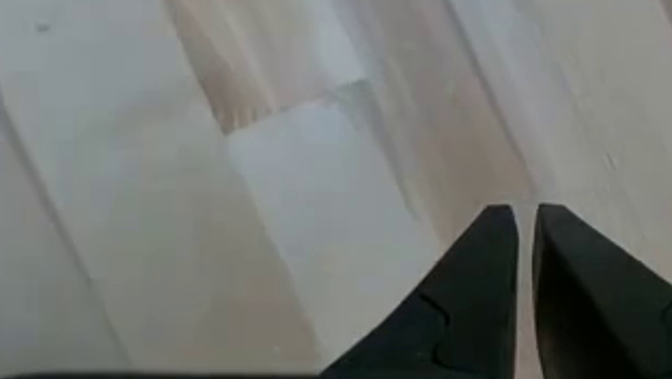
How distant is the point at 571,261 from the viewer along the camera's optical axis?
0.080 metres

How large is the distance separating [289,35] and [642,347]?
15.7 centimetres

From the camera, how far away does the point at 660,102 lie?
227mm

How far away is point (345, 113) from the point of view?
203 millimetres

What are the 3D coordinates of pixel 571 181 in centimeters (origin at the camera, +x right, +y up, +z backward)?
(7.6, 0.2, -21.8)

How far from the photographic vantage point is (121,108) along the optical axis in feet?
0.626

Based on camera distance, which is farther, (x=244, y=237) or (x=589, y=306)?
(x=244, y=237)

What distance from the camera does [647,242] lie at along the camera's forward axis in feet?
0.733

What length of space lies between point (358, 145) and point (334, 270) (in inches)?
1.41

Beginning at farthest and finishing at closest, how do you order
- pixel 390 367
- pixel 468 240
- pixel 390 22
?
pixel 390 22 > pixel 468 240 > pixel 390 367

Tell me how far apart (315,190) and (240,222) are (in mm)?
22

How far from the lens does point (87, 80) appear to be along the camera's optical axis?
18.9cm

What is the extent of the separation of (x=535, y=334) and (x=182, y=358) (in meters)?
0.120

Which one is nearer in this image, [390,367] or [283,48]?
[390,367]

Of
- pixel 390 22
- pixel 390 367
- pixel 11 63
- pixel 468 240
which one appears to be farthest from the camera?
pixel 390 22

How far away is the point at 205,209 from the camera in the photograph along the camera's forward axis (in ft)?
0.638

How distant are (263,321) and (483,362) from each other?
5.54 inches

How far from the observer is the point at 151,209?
19.2 centimetres

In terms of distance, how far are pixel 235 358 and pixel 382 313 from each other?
0.041m

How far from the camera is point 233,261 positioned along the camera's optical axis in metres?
0.196

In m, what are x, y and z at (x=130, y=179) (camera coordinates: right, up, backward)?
(-0.051, 0.003, -0.191)

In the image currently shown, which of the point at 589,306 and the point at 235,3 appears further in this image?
the point at 235,3

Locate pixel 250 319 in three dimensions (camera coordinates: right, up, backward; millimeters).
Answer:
(-21, -34, -196)
